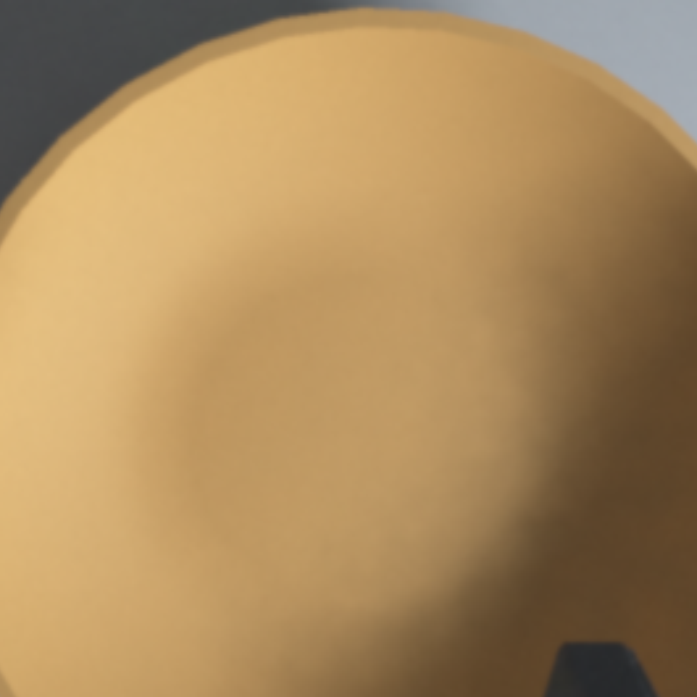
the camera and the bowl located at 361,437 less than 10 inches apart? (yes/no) yes
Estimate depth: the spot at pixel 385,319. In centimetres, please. 19 centimetres
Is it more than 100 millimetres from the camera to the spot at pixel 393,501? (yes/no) yes
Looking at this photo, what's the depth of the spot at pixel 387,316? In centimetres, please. 19 centimetres
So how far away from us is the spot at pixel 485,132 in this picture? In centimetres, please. 18 centimetres
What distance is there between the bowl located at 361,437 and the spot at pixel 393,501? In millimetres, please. 15 millimetres
